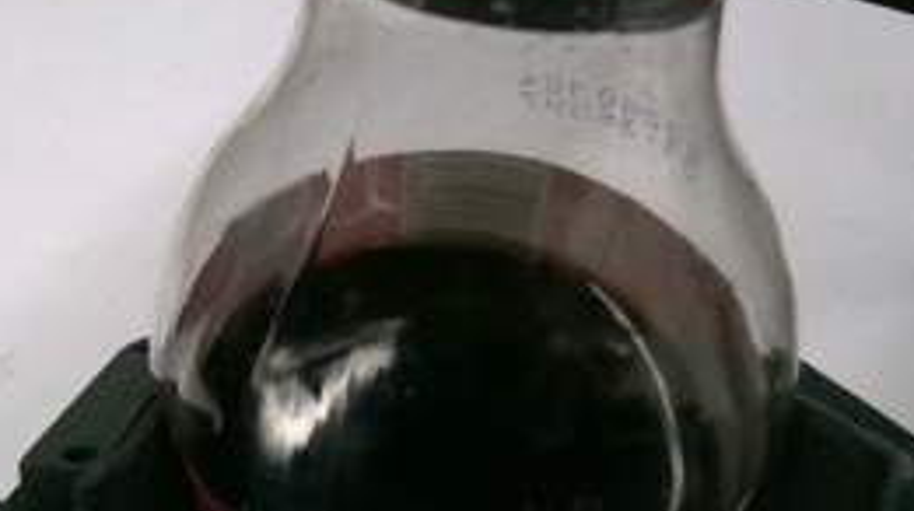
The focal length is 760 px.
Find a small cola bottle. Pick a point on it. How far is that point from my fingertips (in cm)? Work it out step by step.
Where the fingertips would meet: at (461, 414), depth ≈ 11.2 cm
Small cola bottle: at (471, 362), depth ≈ 6.6 cm
Ahead = object depth − fingertip depth = 6.6 − 11.2 = -4.6 cm
Right of the fingertips ≈ -0.4 cm
Down from the fingertips ≈ -0.7 cm
Distance = √(ahead² + right² + down²) = √((-4.6)² + (-0.4)² + (-0.7)²) = 4.7 cm
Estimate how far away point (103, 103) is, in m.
0.307
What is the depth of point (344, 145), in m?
0.066
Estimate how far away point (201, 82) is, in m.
0.317
